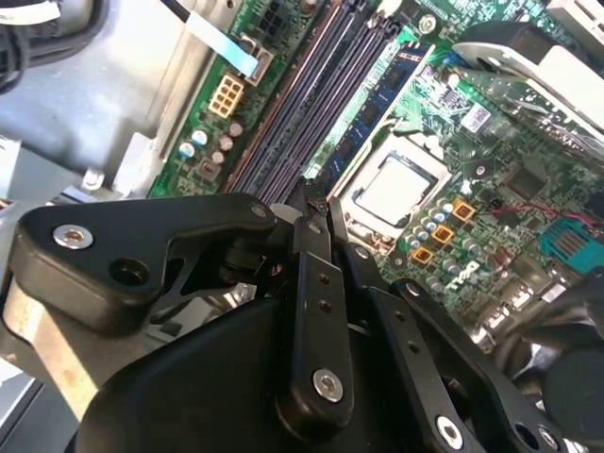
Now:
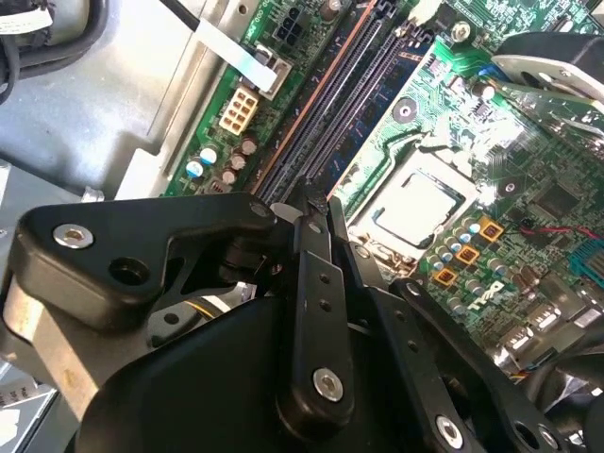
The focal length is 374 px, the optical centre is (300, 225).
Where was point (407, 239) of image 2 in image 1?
[385, 218]
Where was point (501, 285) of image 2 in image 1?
[477, 265]
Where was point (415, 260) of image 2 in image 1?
[394, 239]
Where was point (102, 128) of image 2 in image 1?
[103, 114]
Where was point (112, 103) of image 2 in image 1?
[113, 90]
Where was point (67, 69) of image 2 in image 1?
[72, 59]
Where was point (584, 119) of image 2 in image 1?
[528, 98]
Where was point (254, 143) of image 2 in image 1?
[241, 126]
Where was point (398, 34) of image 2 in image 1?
[370, 26]
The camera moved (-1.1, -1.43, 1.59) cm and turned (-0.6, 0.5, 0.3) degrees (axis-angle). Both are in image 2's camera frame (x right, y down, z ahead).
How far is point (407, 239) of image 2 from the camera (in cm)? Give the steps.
In image 1: (385, 218)
Lens distortion: small
Corrected for the turn = (385, 218) rotated by (0.6, -0.5, -0.3) degrees = (382, 214)
Disparity in x = 382 - 407 = -25 px
Pixels from centre = 382 - 300 = 82 px
Depth = (focal length · move right - pixels from centre · move ahead) / disparity = (374 · (-1.1) - 82 · 1.59) / (-25) = (-411.4 - 130.38) / (-25) = -541.78 / (-25) = 21.7 cm
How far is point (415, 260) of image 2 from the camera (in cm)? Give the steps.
In image 1: (394, 239)
Lens distortion: small
Corrected for the turn = (394, 239) rotated by (0.6, -0.5, -0.3) degrees = (391, 235)
Disparity in y = 235 - 260 = -25 px
Pixels from centre = 235 - 225 = 10 px
Depth = (focal length · move down - pixels from centre · move ahead) / disparity = (374 · (-1.43) - 10 · 1.59) / (-25) = (-534.82 - 15.9) / (-25) = -550.72 / (-25) = 22.0 cm
